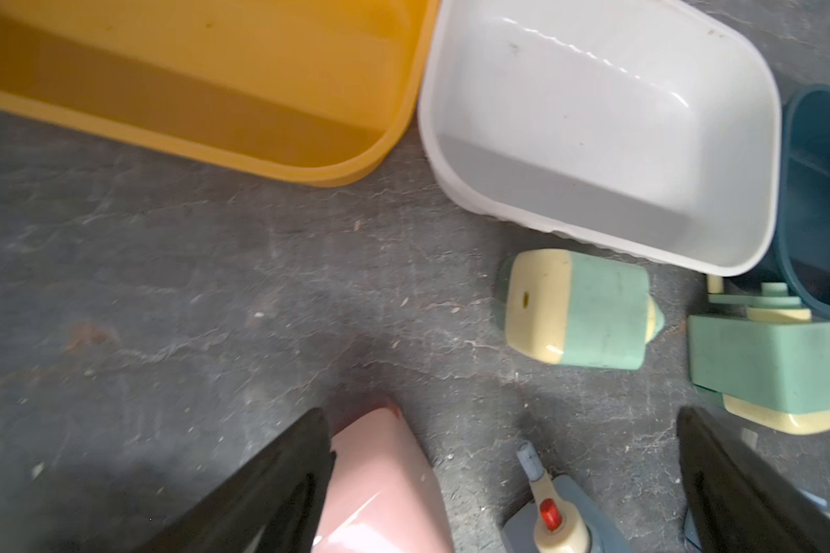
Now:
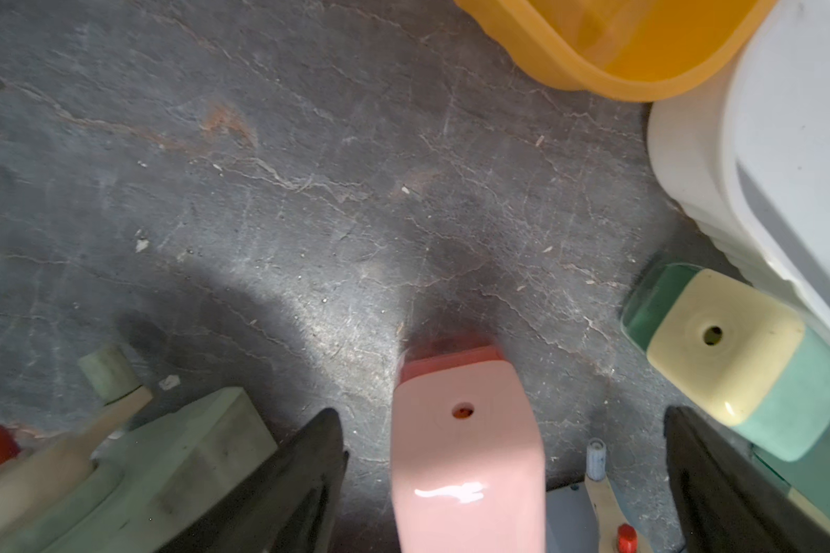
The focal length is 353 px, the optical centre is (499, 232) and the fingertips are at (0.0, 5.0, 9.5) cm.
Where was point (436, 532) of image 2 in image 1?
out of view
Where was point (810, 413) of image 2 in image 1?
[622, 318]
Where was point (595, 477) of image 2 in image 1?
[534, 477]
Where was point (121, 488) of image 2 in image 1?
out of view
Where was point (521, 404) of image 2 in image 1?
[383, 431]
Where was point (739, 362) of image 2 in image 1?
[536, 309]
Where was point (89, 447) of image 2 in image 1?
out of view
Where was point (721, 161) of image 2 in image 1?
[442, 178]
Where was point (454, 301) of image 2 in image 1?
[340, 383]
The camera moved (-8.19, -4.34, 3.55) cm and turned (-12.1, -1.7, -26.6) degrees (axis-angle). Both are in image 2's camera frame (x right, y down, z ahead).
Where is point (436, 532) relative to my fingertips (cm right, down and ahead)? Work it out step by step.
In image 1: out of view, so can't triangulate
Depth by eye ≈ 11.3 cm
Right of the camera ≈ -2.0 cm
Down from the camera ≈ 9.0 cm
Offset = (right, down, depth) − fingertips = (-2.0, 9.0, 11.3) − (0.0, 5.0, 9.5) = (-2.0, 4.0, 1.8) cm
Would the fingertips close on that exact spot? no
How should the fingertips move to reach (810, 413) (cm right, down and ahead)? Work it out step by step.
In image 1: (622, 318)
Lens distortion: small
Without the rotation = (622, 318) rotated by (12.1, 1.7, 26.6) degrees = (595, 291)
Shift in x = 595 − 810 = -215 px
Pixels from centre = 595 − 499 = 96 px
Depth = (focal length × move right − pixels from centre × move ahead) / shift = (353 × (-8.19) − 96 × 3.55) / (-215) = (-2891.07 − 340.8) / (-215) = -3231.87 / (-215) = 15.0 cm
Right of the camera ≈ 13.3 cm
Down from the camera ≈ 7.2 cm
Offset = (right, down, depth) − fingertips = (13.3, 7.2, 15.0) − (0.0, 5.0, 9.5) = (13.3, 2.2, 5.5) cm
Would the fingertips close on that exact spot? no
